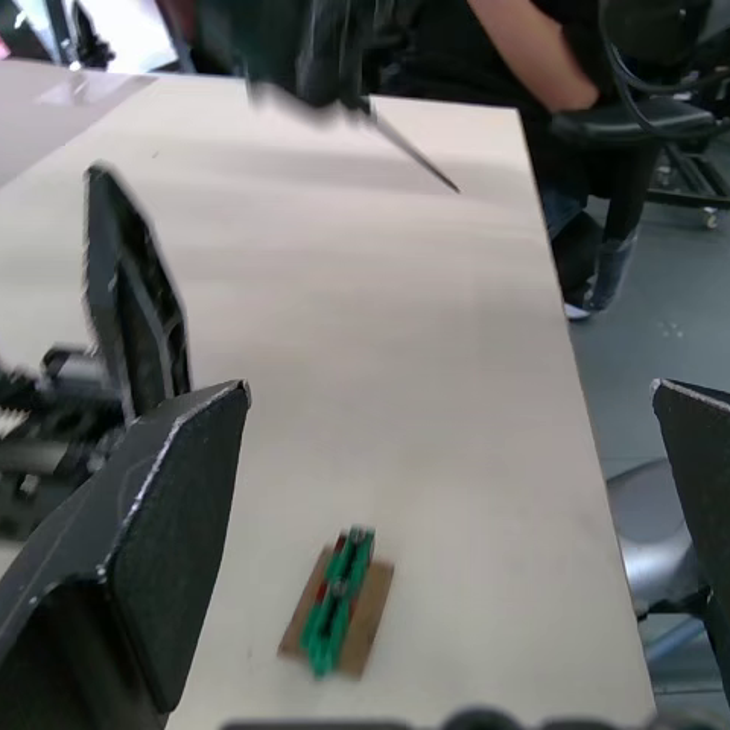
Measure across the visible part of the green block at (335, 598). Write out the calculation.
Actual span ≈ 4.9 cm
Edges: (312, 673), (358, 528)
Span in the image = √((358 - 312)² + (673 - 528)²) = 152 px
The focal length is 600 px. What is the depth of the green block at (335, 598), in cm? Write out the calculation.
Depth = focal length · actual span / span in the image = 600 · 4.9 / 152 = 19.3 cm
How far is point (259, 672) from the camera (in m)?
0.186
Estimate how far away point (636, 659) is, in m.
0.196
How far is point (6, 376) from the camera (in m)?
0.179
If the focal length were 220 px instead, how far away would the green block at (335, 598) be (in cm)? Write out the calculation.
Depth = focal length · actual span / span in the image = 220 · 4.9 / 152 = 7.1 cm
